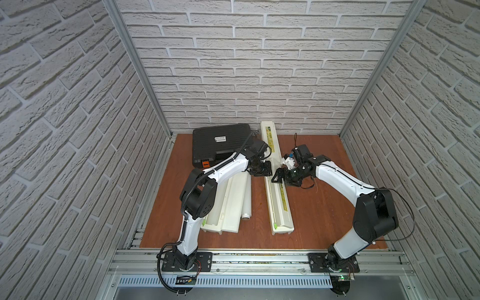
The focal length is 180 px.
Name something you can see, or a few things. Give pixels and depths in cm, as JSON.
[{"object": "white plastic wrap roll", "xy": [247, 212], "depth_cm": 84.8}, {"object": "aluminium base rail", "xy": [231, 267], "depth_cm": 74.4}]
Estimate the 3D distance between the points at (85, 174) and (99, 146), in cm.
10.8
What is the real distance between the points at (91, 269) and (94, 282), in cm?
6.2
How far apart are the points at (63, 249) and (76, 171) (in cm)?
23.5
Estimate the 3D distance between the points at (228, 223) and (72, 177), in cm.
56.8
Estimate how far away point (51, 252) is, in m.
0.516
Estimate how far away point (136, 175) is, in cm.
90.8
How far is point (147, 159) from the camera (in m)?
1.011
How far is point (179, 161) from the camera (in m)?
1.080
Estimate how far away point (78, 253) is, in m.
0.600
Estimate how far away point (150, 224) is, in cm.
85.9
